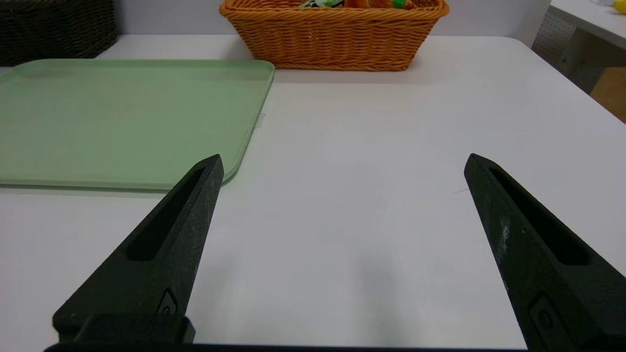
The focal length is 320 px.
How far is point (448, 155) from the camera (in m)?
0.300
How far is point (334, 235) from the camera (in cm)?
23.2
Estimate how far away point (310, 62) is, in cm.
44.8
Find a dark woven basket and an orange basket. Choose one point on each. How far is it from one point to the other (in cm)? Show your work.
Dark woven basket: at (51, 28), depth ≈ 44.0 cm
Orange basket: at (344, 39), depth ≈ 41.1 cm
Gap across the image ≈ 40.8 cm
Depth gap = 44.0 − 41.1 = 2.9 cm
Total distance = √(gap across the image² + depth gap²) = √(40.8² + 2.9²) = 40.9 cm
